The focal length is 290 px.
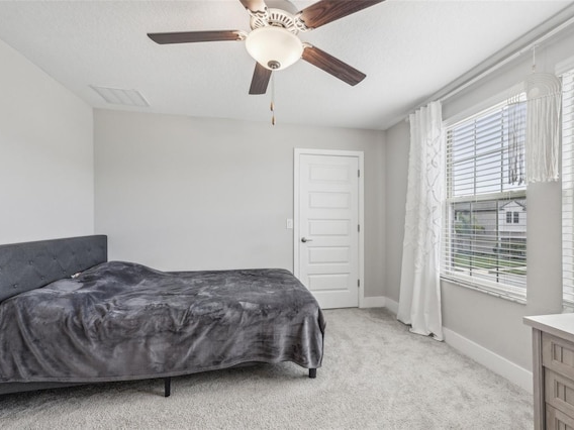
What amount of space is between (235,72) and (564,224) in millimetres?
2711

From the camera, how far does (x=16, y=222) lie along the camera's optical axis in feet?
7.58

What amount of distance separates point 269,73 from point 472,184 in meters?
2.07

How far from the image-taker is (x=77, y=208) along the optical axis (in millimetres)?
3115

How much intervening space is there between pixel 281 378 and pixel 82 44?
2937 mm

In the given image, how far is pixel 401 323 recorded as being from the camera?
333 cm

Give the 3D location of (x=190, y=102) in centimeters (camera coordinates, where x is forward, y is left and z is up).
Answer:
(320, 105, 124)

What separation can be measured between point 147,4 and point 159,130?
1.95m

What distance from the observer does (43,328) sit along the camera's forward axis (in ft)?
6.24

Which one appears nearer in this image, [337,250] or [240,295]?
[240,295]

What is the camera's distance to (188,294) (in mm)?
2392

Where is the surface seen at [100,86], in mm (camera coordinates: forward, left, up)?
(2850, 1792, 1246)

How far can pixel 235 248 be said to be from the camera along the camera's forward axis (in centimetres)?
372

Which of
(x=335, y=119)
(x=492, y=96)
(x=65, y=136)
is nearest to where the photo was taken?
(x=492, y=96)

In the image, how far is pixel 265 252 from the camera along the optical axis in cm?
379

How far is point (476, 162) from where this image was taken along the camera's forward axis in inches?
99.4

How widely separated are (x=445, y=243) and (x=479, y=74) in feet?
5.22

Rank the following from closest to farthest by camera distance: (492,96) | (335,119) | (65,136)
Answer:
(492,96) → (65,136) → (335,119)

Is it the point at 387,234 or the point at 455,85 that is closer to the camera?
the point at 455,85

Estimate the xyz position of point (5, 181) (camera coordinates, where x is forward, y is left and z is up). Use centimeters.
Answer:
(223, 208, 25)

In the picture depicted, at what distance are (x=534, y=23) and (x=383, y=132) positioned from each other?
2.29 m

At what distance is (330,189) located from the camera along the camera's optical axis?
395cm

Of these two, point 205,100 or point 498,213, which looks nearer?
point 498,213
